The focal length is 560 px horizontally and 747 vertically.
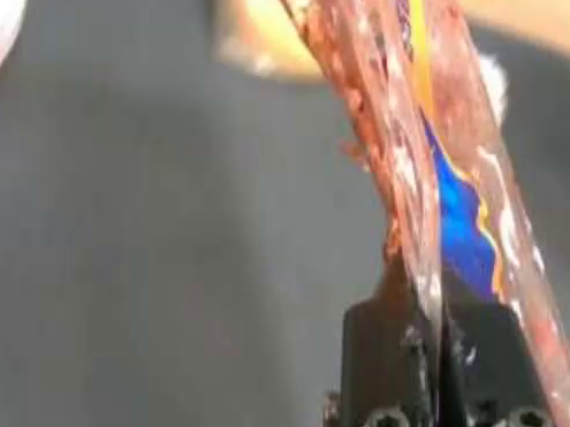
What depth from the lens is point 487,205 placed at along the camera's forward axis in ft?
0.482

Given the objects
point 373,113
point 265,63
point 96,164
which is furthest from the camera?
point 265,63

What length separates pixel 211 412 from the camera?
0.223m

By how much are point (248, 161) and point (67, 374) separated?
121 mm

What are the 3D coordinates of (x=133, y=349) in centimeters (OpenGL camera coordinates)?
(-5.8, -4.0, -22.7)

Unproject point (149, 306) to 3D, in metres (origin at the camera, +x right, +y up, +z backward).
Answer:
(-0.055, -0.029, -0.239)

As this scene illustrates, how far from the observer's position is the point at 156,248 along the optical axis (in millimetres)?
254

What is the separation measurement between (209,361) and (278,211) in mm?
76

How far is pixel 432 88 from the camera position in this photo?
145mm

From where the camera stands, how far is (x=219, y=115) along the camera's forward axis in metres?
0.308

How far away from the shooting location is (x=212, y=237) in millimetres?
267

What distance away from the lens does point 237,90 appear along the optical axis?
0.322 metres

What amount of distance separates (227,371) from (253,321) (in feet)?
0.074

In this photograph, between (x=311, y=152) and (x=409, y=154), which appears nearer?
(x=409, y=154)

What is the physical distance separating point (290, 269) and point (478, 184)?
13.5 centimetres

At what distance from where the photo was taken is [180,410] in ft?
0.721

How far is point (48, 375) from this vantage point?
0.213 meters

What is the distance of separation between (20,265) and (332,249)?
13.6 centimetres

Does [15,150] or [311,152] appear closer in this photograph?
[15,150]

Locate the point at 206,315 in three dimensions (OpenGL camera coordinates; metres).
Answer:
(-0.032, -0.033, -0.244)

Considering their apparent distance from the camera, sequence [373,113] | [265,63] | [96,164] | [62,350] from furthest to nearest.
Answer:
[265,63] → [96,164] → [62,350] → [373,113]

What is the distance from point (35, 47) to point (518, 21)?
1.304 feet
